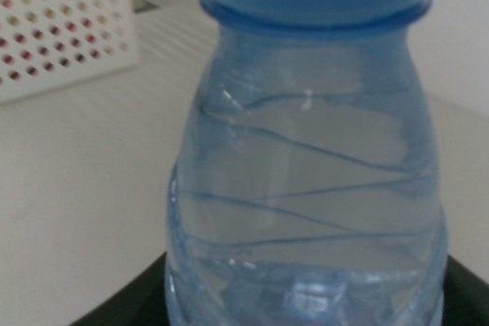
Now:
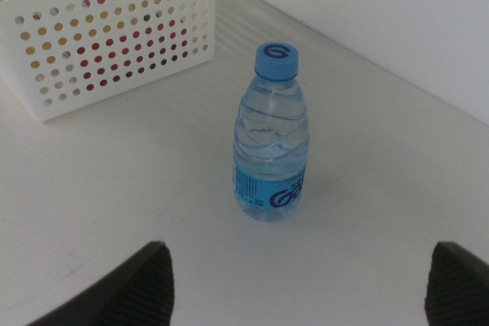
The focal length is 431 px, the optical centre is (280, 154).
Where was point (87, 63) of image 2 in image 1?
out of view
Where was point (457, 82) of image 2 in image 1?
[444, 77]
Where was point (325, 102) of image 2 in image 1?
hidden
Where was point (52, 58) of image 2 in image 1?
out of view
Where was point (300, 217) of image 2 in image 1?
hidden
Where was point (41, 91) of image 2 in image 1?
out of view
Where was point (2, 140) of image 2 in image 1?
out of view
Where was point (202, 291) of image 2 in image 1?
out of view
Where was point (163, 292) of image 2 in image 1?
on the gripper
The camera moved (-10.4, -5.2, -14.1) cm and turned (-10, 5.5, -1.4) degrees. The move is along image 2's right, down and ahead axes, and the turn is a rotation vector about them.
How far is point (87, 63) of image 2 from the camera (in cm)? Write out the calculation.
Match in image 1: out of view, so can't triangulate
Depth by eye ≈ 45.8 cm
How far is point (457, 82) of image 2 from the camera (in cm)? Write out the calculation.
Match in image 1: (444, 77)
Lens distortion: small
Without the rotation = (444, 77) rotated by (10, -5.5, 1.4) degrees = (407, 4)
Parallax in y = 4 − 82 = -78 px
Pixels from centre = 4 − 154 = -150 px
Depth = (focal length × move down − pixels from centre × move ahead) ÷ parallax = (431 × (-5.2) − (-150) × (-14.1)) ÷ (-78) = (-2241.2 − 2115) ÷ (-78) = -4356.2 ÷ (-78) = 55.8 cm
